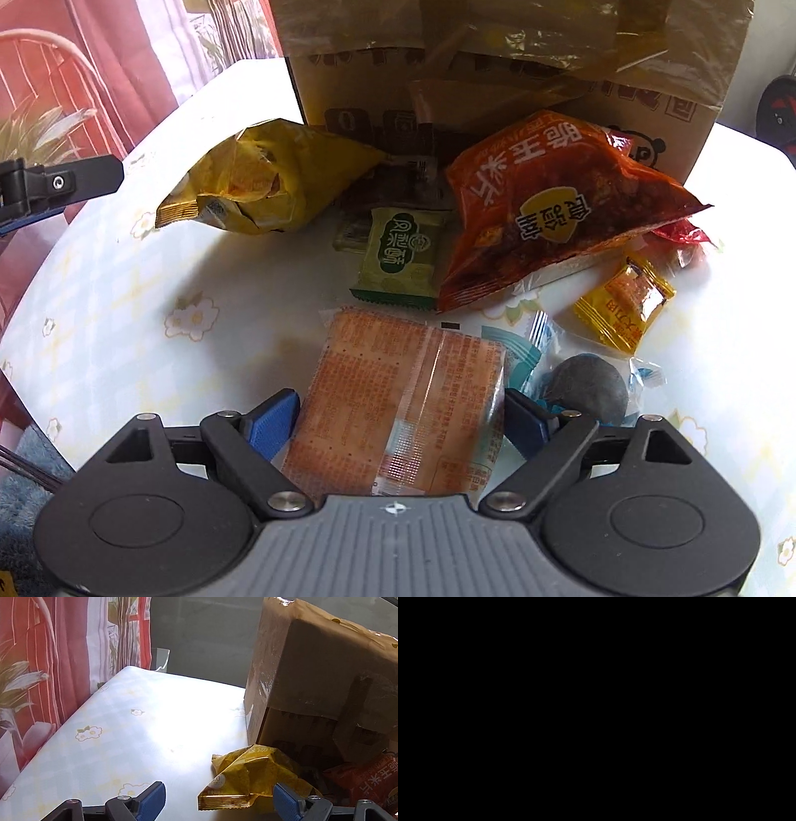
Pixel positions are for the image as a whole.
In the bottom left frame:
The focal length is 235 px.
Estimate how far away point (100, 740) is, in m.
0.327
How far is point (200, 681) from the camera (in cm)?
55.0
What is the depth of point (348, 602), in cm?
126.0
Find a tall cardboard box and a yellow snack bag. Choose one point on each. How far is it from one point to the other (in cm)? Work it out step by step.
Tall cardboard box: pixel (332, 676), depth ≈ 24.7 cm
Yellow snack bag: pixel (248, 779), depth ≈ 23.1 cm
Difference in the image plane ≈ 15.4 cm
Depth difference = 24.7 − 23.1 = 1.6 cm
Total distance = √(difference in the image plane² + depth difference²) = √(15.4² + 1.6²) = 15.5 cm
